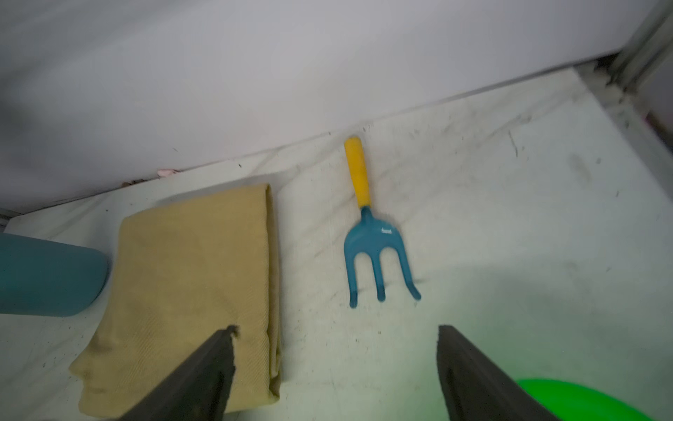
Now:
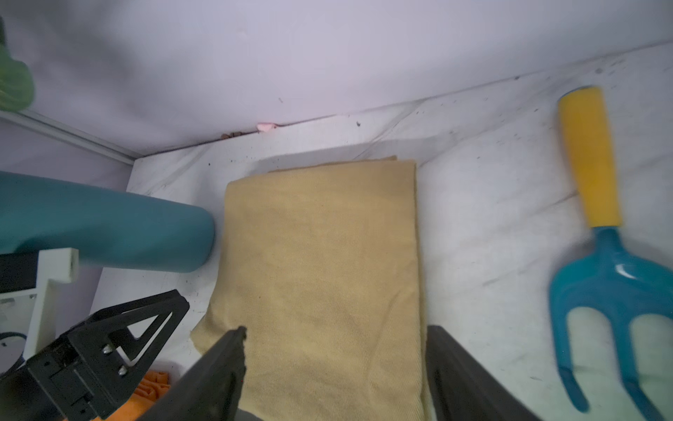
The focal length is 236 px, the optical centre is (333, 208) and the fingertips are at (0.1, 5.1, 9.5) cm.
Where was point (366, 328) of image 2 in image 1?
[234, 301]
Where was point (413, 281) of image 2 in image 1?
[264, 258]
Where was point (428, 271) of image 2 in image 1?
[283, 255]
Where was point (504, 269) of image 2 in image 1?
[325, 244]
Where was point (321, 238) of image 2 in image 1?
[204, 246]
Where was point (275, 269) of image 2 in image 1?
[164, 280]
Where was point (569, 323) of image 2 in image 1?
[355, 265]
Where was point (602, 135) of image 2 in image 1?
[359, 160]
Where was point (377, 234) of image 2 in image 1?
[243, 233]
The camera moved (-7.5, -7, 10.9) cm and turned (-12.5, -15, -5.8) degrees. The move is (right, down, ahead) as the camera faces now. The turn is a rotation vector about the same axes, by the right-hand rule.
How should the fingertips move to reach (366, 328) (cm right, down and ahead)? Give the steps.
Same point in image 1: (234, 301)
Lens distortion: small
Without the rotation = (234, 301) rotated by (12.5, 15, 5.8) degrees = (299, 235)
Parallax in y = 235 - 328 = -93 px
Pixels from centre = 235 - 208 = 27 px
Depth = (focal length * move down - pixels from centre * move ahead) / parallax = (236 * (-7) - 27 * 10.9) / (-93) = (-1652 - 294.3) / (-93) = -1946.3 / (-93) = 20.9 cm
Right of the camera ≈ 3.0 cm
Down from the camera ≈ 10.0 cm
From the fingertips = (right, down, depth) - fingertips = (3.0, 10.0, 20.9) - (0.1, 5.1, 9.5) = (2.9, 4.9, 11.4) cm
Would closing now pinch that exact spot? no
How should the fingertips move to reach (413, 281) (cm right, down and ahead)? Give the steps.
Same point in image 1: (264, 258)
Lens distortion: small
Without the rotation = (264, 258) rotated by (12.5, 15, 5.8) degrees = (327, 201)
Parallax in x = 327 - 413 = -86 px
Pixels from centre = 327 - 333 = -6 px
Depth = (focal length * move right - pixels from centre * move ahead) / parallax = (236 * (-7.5) - (-6) * 10.9) / (-86) = (-1770 - (-65.4)) / (-86) = -1704.6 / (-86) = 19.8 cm
Right of the camera ≈ 6.8 cm
Down from the camera ≈ 5.8 cm
From the fingertips = (right, down, depth) - fingertips = (6.8, 5.8, 19.8) - (0.1, 5.1, 9.5) = (6.7, 0.7, 10.3) cm
Would closing now pinch that exact spot? no
